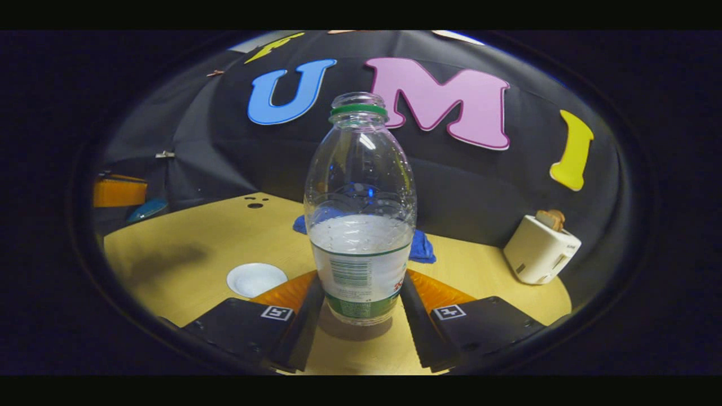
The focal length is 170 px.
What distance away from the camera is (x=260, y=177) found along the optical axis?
0.568 meters

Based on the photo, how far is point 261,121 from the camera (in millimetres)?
428

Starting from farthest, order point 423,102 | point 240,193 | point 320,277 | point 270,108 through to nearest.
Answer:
1. point 240,193
2. point 270,108
3. point 423,102
4. point 320,277

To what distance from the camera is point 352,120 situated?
8.2 centimetres

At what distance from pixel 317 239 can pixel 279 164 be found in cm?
57.5

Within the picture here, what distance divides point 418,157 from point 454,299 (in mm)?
385

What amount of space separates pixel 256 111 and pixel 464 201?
0.780 metres

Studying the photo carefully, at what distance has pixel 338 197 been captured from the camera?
8.3 centimetres

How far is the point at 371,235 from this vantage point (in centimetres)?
8.6

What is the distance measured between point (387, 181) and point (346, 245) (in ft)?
0.139

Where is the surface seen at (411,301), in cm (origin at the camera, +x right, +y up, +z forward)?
(3.4, -6.5, 9.7)

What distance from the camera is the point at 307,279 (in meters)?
0.123

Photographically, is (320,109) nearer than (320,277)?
No

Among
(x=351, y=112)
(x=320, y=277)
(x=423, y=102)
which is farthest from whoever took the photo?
(x=423, y=102)

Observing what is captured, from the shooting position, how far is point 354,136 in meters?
0.081

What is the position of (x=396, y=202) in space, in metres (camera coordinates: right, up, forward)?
(0.018, 0.008, 0.087)

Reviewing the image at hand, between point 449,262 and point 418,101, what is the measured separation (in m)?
0.456

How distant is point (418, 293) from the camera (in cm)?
10.1

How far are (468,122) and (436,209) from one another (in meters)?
0.299

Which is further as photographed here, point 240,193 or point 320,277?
point 240,193

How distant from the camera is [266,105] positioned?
39.1 cm

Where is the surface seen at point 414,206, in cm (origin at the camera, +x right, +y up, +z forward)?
(3.1, 0.7, 9.7)

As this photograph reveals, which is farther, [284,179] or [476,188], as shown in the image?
[284,179]
